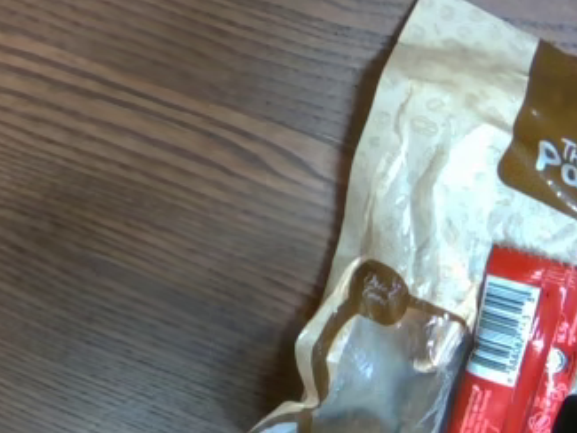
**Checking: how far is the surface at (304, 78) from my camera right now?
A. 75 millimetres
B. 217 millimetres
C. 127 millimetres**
B

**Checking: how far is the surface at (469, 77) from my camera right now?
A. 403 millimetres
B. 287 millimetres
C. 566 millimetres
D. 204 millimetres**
D

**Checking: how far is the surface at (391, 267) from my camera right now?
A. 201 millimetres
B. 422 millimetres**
A

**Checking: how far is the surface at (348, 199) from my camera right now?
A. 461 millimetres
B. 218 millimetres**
B

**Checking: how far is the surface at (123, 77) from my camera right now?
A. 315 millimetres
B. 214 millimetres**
B

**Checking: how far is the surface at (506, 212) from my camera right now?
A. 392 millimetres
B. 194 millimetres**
B

